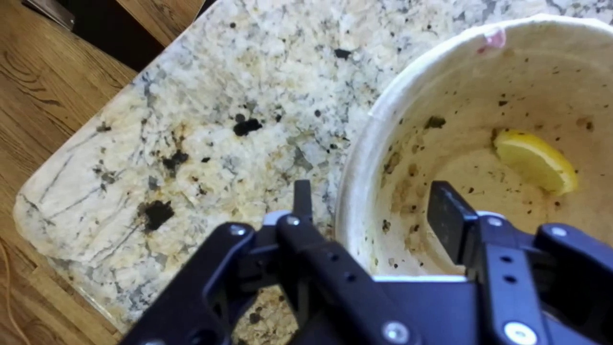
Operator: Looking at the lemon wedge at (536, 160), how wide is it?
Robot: It measures about 2.7 centimetres.
